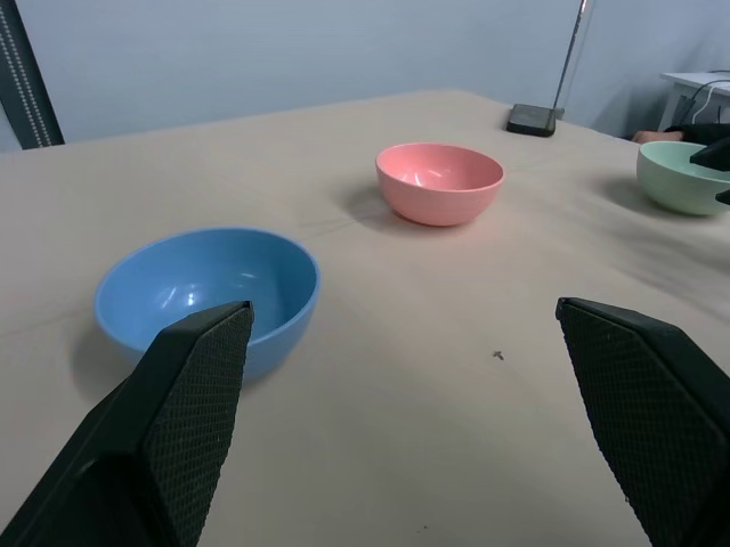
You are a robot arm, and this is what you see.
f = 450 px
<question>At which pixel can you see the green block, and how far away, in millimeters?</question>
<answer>No green block in view, so I can't say.</answer>
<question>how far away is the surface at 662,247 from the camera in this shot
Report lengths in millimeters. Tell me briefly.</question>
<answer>Close to 441mm.</answer>
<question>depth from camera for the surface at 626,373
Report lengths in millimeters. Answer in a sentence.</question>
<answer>It's 77mm away.</answer>
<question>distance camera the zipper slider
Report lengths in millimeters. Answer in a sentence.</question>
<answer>There isn't a zipper slider in this view.</answer>
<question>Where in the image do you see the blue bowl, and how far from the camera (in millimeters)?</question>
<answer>205,291, 328mm</answer>
